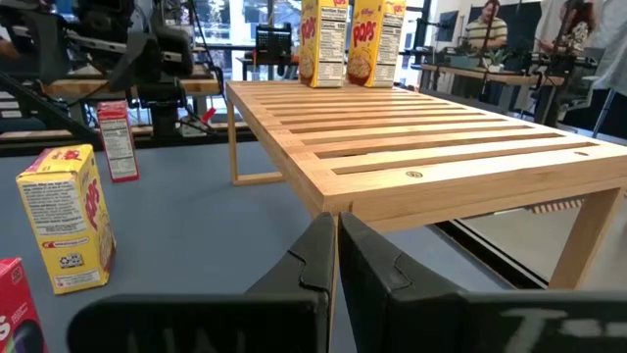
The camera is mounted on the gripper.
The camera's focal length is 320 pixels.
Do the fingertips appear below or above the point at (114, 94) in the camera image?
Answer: below
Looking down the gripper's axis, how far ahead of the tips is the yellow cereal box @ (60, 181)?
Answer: roughly 0.144 metres
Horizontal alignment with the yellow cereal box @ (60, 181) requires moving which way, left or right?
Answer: left
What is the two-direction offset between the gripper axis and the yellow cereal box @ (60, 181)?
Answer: left by 0.217 metres, then down by 0.041 metres
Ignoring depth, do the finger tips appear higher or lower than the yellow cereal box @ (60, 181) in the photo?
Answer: lower
